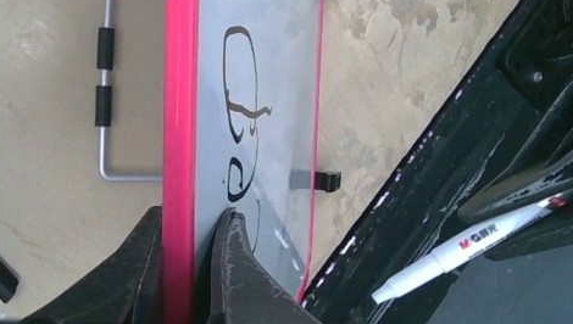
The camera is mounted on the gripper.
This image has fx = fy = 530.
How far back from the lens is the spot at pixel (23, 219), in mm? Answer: around 310 mm
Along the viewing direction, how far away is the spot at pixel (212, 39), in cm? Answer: around 11.8 cm
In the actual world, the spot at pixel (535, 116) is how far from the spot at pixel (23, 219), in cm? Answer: around 43.6 cm
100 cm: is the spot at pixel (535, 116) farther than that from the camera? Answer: nope
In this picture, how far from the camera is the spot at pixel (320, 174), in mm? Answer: around 406 mm
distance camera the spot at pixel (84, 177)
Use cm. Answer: around 32.4 cm
